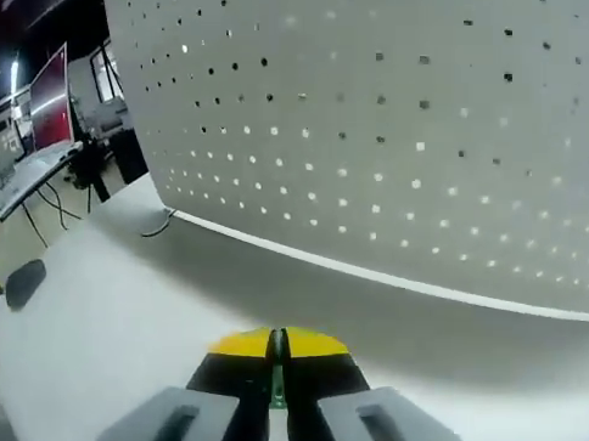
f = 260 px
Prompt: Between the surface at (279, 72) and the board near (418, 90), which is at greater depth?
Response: the surface at (279, 72)

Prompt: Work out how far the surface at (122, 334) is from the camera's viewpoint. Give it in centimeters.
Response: 18.7 centimeters

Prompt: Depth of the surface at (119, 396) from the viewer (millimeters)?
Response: 137 millimeters

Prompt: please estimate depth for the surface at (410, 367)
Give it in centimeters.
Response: 15.2 centimeters

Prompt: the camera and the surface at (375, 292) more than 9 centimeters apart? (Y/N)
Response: Y

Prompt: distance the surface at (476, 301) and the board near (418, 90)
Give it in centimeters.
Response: 18.2 centimeters

